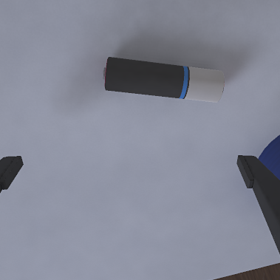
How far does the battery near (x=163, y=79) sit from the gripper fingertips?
Around 0.04 m

